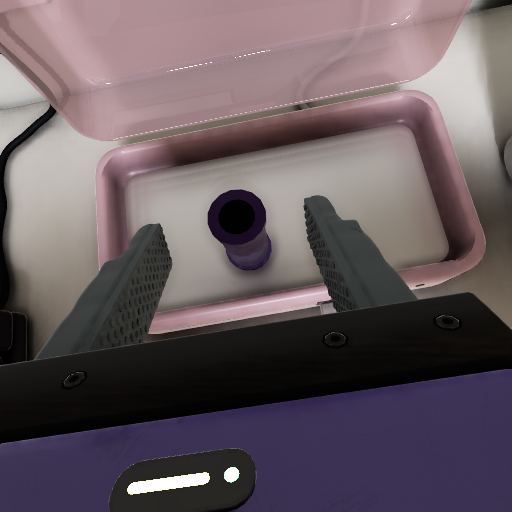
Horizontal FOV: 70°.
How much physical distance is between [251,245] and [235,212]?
0.024 meters

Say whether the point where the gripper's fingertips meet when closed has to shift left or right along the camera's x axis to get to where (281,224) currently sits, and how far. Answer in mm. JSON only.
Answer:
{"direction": "right", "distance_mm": 28}

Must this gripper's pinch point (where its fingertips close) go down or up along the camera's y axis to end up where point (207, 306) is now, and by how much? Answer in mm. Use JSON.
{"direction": "down", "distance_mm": 43}

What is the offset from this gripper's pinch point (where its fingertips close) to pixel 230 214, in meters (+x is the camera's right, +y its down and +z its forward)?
(-0.005, -0.012, 0.030)

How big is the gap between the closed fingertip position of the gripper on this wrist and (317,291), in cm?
6.7

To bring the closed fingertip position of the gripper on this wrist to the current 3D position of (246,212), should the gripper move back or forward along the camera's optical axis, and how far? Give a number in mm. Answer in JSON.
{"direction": "forward", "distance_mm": 31}

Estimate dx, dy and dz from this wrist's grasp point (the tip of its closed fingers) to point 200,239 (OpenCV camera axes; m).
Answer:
(-0.029, 0.000, 0.075)

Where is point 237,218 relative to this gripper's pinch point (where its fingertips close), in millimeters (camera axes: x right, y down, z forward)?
(-1, -11, 40)

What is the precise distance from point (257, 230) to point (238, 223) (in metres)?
0.042

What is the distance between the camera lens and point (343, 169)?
264mm

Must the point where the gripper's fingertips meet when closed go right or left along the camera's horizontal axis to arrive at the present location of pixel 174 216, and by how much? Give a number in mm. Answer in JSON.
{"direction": "left", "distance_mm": 49}

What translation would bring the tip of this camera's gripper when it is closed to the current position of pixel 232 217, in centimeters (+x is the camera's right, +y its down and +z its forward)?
(-0.4, -1.1, 3.6)

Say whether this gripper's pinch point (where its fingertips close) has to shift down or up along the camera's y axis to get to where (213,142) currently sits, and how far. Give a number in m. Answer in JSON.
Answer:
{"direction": "up", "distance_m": 0.069}

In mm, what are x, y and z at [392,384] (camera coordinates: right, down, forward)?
(22, 21, 60)

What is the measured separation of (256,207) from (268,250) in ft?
0.190

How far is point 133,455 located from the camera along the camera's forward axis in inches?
2.08

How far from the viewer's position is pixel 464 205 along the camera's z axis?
8.88 inches

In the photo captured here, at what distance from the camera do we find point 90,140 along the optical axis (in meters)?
0.327

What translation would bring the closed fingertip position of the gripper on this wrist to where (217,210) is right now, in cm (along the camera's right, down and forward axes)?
(-1.1, -1.3, 1.4)

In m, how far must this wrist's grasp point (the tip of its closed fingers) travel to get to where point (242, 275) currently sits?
0.070
